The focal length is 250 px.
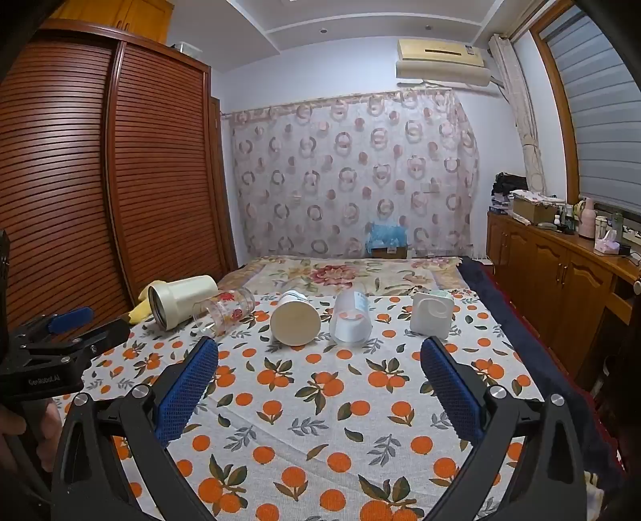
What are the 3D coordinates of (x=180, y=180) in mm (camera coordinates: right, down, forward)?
(-719, -465, 1079)

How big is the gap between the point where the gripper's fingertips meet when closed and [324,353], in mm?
212

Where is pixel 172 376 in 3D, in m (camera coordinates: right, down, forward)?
(-0.055, 0.040, 0.074)

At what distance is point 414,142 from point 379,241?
947mm

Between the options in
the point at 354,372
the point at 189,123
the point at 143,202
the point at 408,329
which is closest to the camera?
the point at 354,372

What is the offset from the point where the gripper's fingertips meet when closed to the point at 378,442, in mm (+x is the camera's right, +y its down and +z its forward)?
(54, 121, 52)

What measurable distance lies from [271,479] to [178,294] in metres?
0.358

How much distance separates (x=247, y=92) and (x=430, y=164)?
1.928m

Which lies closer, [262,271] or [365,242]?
[262,271]

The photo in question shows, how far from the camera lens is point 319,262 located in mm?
1583

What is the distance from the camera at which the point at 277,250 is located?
243.3 cm

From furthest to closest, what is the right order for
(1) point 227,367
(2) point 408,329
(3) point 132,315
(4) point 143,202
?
(4) point 143,202 > (3) point 132,315 > (2) point 408,329 > (1) point 227,367

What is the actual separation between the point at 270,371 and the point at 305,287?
3.138 ft

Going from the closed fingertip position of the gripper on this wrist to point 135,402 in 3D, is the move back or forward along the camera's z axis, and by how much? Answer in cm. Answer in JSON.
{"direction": "back", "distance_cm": 7.5}

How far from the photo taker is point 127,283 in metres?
0.786

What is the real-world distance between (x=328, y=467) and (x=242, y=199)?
2469mm

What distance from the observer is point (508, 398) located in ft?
0.180

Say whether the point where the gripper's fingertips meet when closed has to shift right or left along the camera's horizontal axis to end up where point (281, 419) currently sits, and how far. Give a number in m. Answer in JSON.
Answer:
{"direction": "left", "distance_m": 0.040}

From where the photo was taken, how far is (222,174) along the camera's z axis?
80.27 inches

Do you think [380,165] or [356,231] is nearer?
[380,165]

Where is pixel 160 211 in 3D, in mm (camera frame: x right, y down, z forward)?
(-744, -274, 962)

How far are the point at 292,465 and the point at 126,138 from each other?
118.7cm

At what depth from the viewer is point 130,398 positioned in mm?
55

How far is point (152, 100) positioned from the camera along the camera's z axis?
0.762m

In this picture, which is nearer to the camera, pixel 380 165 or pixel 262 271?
pixel 262 271

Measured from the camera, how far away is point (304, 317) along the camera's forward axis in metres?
0.339

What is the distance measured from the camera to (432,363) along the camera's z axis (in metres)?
0.094
